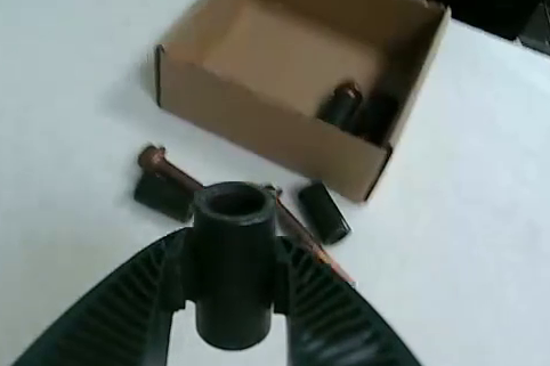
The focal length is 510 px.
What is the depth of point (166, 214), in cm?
29.4
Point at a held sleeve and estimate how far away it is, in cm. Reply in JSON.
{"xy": [231, 261], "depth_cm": 12.2}
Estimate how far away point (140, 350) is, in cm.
9.0
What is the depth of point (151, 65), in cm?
37.0
